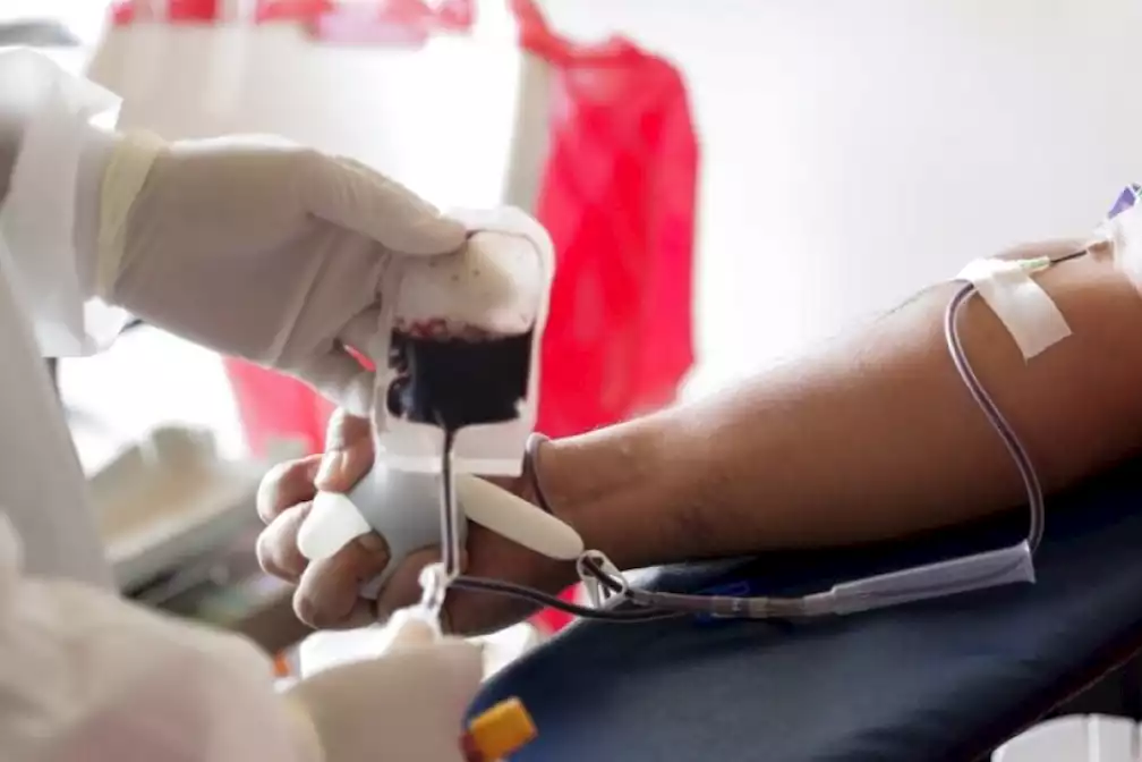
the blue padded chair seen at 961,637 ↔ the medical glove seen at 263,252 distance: 0.334m
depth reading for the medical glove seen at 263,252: 0.811m
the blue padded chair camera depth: 0.807m
